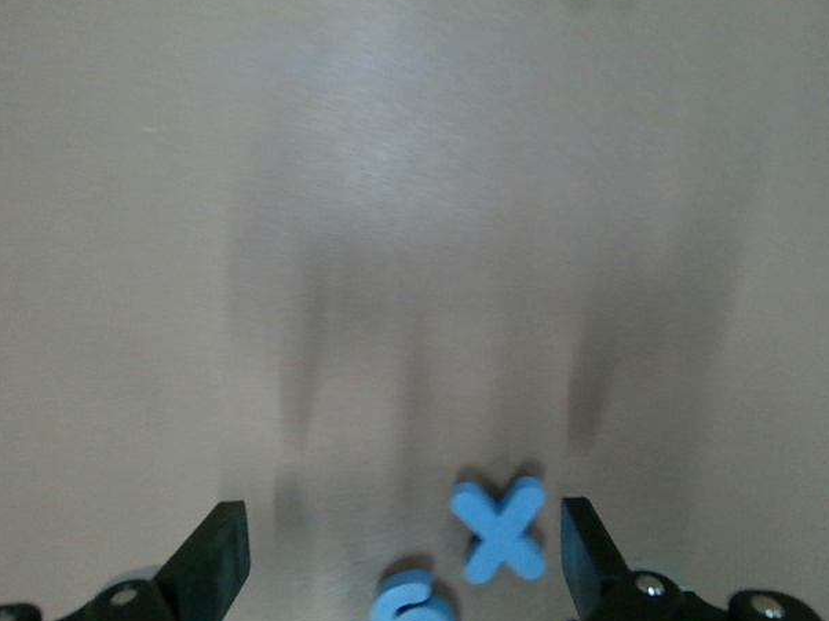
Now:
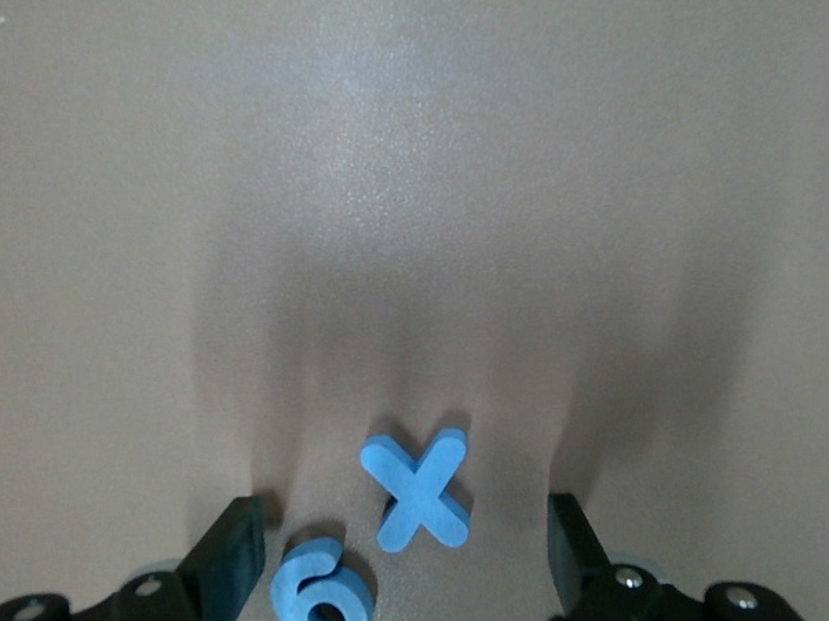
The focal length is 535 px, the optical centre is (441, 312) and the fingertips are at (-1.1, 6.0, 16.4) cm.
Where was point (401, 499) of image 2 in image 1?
[487, 538]
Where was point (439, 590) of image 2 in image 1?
[518, 616]
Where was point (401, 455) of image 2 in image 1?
[487, 500]
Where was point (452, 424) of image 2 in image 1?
[529, 473]
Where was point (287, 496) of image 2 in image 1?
[372, 528]
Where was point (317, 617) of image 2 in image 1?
out of view
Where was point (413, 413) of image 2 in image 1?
[495, 463]
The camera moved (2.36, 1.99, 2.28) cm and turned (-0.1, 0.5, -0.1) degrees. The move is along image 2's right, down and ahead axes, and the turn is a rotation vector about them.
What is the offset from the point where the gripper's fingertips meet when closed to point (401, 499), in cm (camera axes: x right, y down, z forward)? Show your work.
Same point in image 1: (487, 538)
Lens distortion: small
Corrected for the turn = (487, 538) rotated by (0.1, -0.5, 0.1) degrees = (482, 537)
Disparity in x = 482 - 401 = 81 px
Pixels from centre = 482 - 441 = 41 px
Depth = (focal length * move right - pixels from centre * move ahead) / disparity = (535 * 2.36 - 41 * 2.28) / 81 = (1262.6 - 93.48) / 81 = 1169.12 / 81 = 14.4 cm
Right of the camera = (x - centre x) * depth / focal length = (401 - 441) * 14.4 / 535 = -1.1 cm
Down from the camera = (y - centre y) * depth / focal length = (499 - 312) * 14.4 / 535 = 5.0 cm
From the fingertips = (right, down, depth) - fingertips = (-1.1, 5.0, 14.4) - (-1.1, 6.0, 16.4) = (0.0, -1.0, -2.0) cm
Between the fingers? maybe
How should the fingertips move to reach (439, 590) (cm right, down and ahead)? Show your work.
Same point in image 1: (518, 616)
Lens distortion: small
Corrected for the turn = (518, 616) rotated by (0.1, -0.5, 0.1) degrees = (513, 615)
Disparity in x = 513 - 439 = 74 px
Pixels from centre = 513 - 441 = 72 px
Depth = (focal length * move right - pixels from centre * move ahead) / disparity = (535 * 2.36 - 72 * 2.28) / 74 = (1262.6 - 164.16) / 74 = 1098.44 / 74 = 14.8 cm
Right of the camera = (x - centre x) * depth / focal length = (439 - 441) * 14.8 / 535 = -0.1 cm
Down from the camera = (y - centre y) * depth / focal length = (590 - 312) * 14.8 / 535 = 7.7 cm
From the fingertips = (right, down, depth) - fingertips = (-0.1, 7.7, 14.8) - (-1.1, 6.0, 16.4) = (1.0, 1.7, -1.6) cm
Between the fingers? maybe
